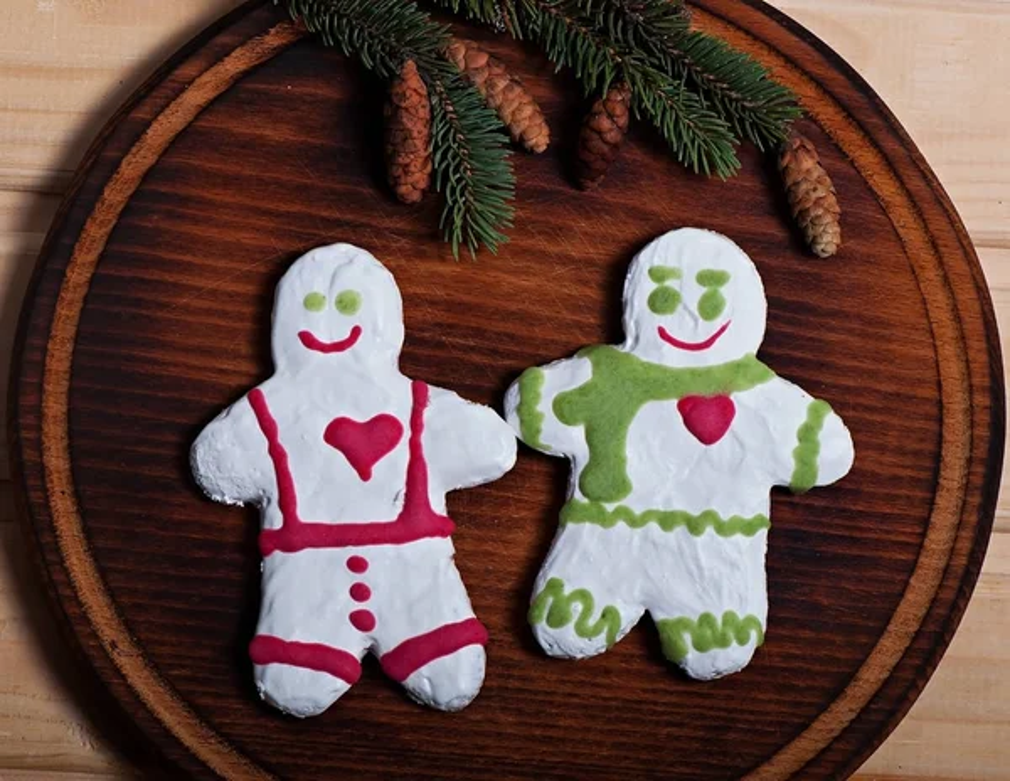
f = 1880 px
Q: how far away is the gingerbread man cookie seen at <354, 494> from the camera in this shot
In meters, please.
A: The z-distance from the camera to the gingerbread man cookie seen at <354, 494> is 0.555 meters.
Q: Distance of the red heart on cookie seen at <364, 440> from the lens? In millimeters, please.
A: The red heart on cookie seen at <364, 440> lies at roughly 554 millimeters from the camera.
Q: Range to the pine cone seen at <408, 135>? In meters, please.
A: Measured from the camera, the pine cone seen at <408, 135> is 0.547 meters away.
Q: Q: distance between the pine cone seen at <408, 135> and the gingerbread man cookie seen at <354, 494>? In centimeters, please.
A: In the real scene, the pine cone seen at <408, 135> and the gingerbread man cookie seen at <354, 494> are separated by 10.6 centimeters, point to point.
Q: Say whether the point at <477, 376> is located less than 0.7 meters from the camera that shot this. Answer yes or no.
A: Yes
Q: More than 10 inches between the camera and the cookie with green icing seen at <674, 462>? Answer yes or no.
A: Yes
